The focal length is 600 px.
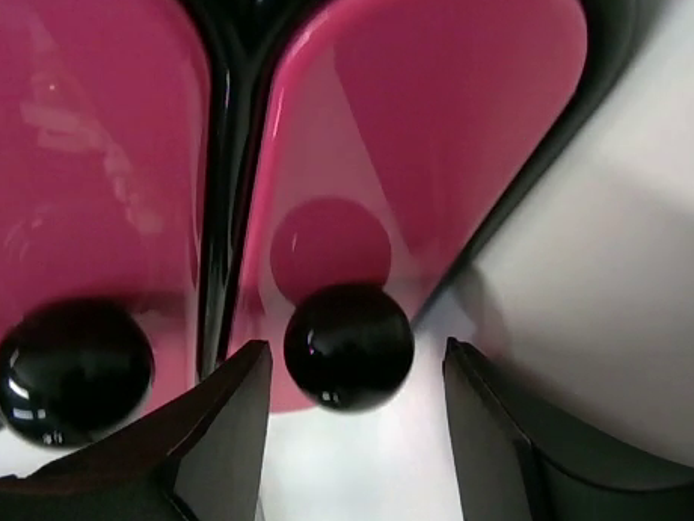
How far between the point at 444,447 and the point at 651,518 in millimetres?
127

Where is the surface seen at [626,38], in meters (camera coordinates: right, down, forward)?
(0.041, -0.033, 0.086)

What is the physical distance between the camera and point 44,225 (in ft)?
0.319

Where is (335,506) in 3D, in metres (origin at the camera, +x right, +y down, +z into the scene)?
(-0.005, 0.119, 0.286)

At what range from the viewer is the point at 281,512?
1.454ft

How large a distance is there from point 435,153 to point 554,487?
0.056 meters

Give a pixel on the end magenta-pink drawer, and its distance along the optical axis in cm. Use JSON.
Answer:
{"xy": [433, 126], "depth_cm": 9.3}

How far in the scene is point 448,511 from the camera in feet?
0.545

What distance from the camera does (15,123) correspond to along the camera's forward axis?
78mm

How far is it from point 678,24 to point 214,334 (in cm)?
11.3

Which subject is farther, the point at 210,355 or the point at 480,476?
the point at 210,355

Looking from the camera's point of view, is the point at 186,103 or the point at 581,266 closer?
the point at 186,103

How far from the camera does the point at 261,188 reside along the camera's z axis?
3.87 inches

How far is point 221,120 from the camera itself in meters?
0.085

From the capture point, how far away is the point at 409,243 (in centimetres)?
12.4

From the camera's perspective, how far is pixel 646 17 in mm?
89

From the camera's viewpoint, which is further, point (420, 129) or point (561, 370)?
point (561, 370)

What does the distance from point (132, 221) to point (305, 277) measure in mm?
40
